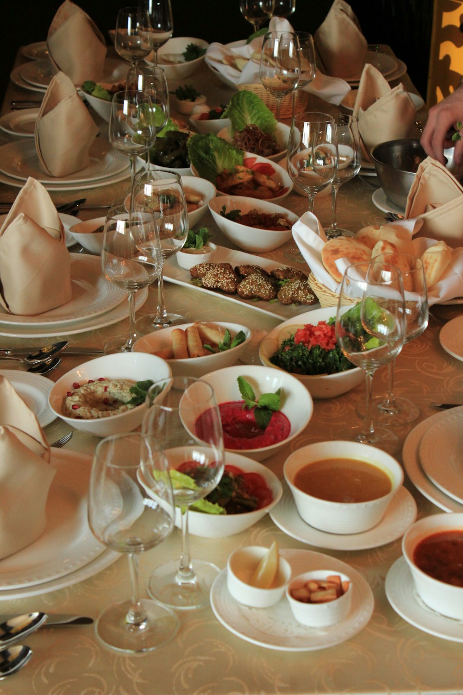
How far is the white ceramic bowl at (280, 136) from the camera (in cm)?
252.9
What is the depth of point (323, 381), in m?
1.35
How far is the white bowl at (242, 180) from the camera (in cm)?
226.6
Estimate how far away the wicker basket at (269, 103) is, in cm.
270.5
